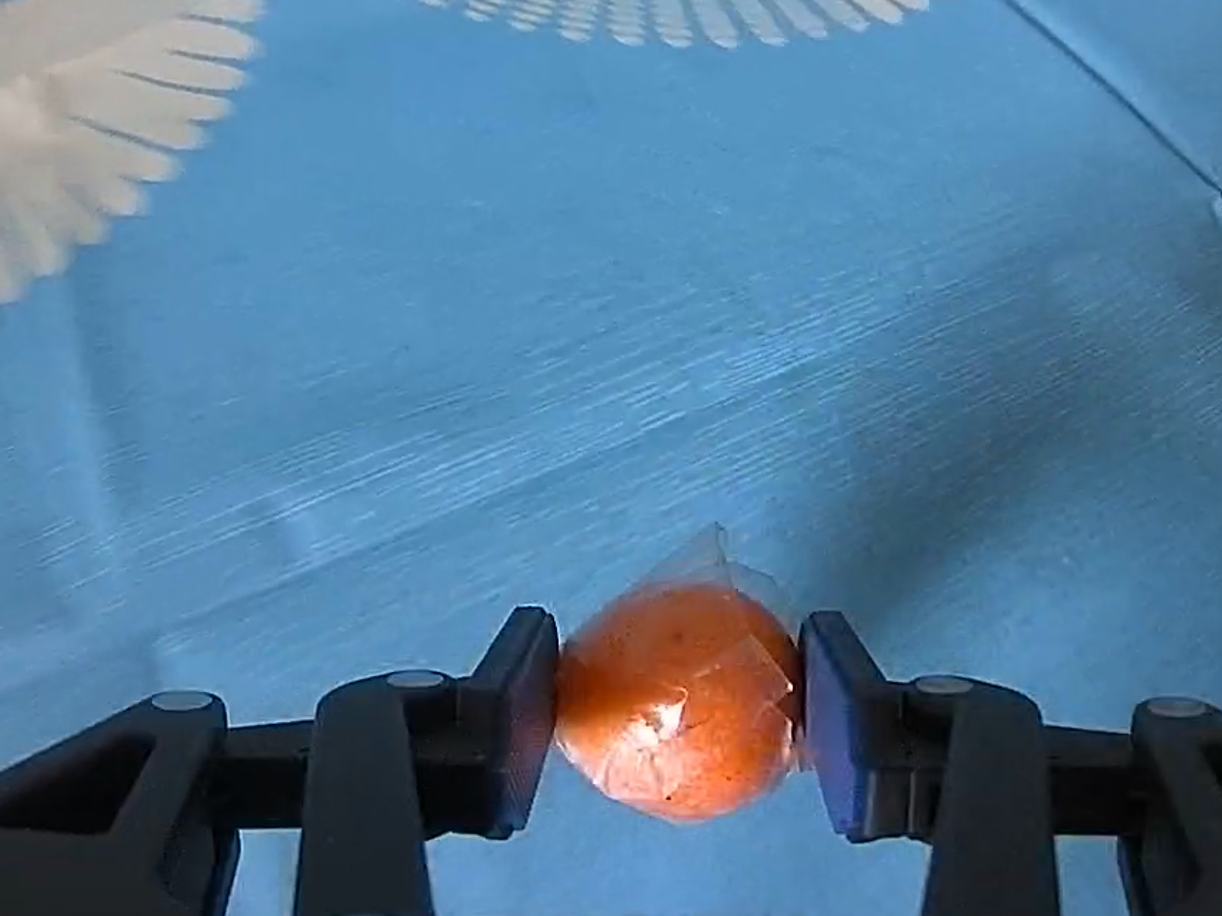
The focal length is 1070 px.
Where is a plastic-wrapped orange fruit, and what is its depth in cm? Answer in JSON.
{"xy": [679, 697], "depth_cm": 12.8}
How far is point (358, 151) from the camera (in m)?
0.284
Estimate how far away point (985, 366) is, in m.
0.251
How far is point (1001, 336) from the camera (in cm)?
25.7
